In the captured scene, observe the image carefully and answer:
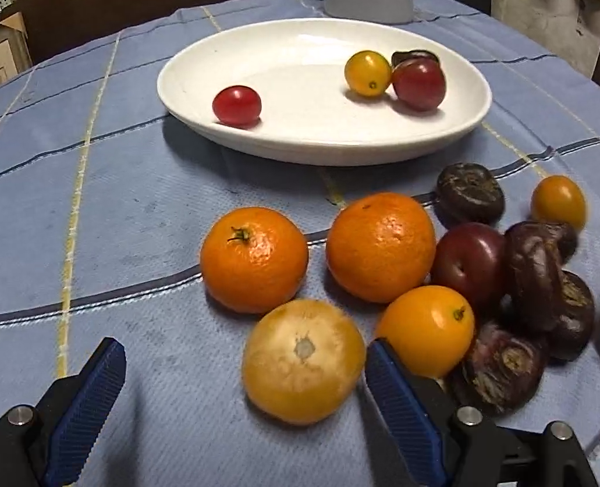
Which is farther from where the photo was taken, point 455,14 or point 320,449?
point 455,14

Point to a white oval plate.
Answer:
(284,135)

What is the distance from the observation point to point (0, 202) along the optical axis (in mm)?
208

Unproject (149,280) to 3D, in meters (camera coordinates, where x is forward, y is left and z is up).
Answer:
(0.163, 0.073, -0.018)

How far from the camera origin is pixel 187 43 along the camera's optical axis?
0.399m

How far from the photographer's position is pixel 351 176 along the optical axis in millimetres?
207

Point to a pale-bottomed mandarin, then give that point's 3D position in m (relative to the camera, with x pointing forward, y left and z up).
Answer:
[303, 362], at (0.106, -0.002, -0.037)

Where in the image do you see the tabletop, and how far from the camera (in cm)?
[17, 228], 18.9 cm

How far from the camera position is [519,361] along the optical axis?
0.112 m

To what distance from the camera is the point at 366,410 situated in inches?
4.86

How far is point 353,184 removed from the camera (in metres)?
0.203

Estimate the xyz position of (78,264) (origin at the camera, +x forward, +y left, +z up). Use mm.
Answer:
(170, 121, -11)

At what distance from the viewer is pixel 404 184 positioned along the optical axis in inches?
7.97

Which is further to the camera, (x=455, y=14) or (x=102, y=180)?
(x=455, y=14)

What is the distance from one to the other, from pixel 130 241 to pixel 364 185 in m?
0.135

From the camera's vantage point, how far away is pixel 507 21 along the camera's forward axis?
47.03 inches

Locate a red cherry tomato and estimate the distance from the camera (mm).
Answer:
(236, 105), 213 mm

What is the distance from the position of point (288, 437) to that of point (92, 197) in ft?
0.617

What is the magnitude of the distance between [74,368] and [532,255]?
7.56 inches

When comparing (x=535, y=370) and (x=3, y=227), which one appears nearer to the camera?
(x=535, y=370)

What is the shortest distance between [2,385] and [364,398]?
0.556ft
